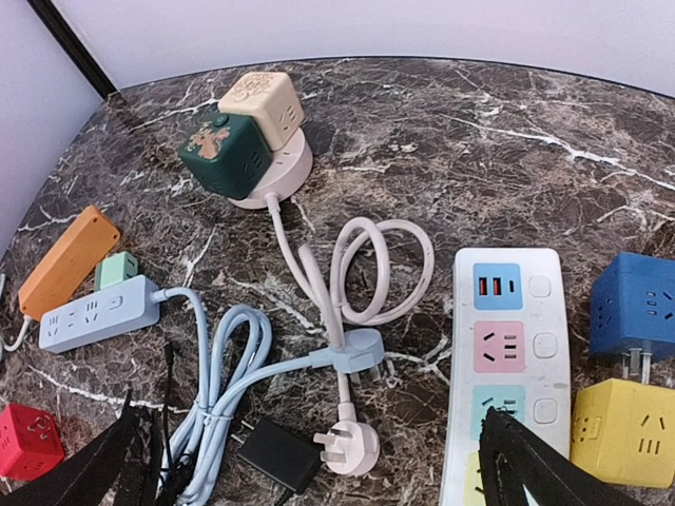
[INFO] depth separation the surface at (514, 328) to the surface at (401, 359): 0.040 meters
[INFO] depth separation the surface at (332, 252) to the surface at (30, 192): 0.240 meters
[INFO] depth separation the surface at (372, 112) to the surface at (57, 17): 0.103 meters
[INFO] the surface at (96, 26) depth estimate: 0.512 meters
